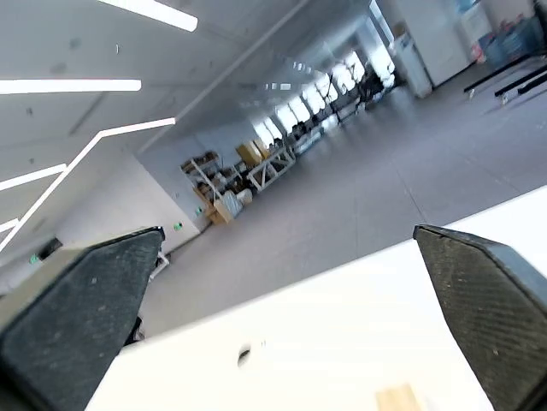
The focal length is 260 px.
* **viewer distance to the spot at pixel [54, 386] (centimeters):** 6
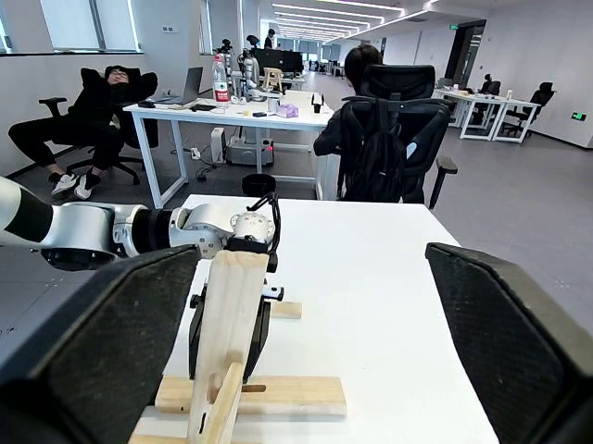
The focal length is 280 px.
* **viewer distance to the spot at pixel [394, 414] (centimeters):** 32
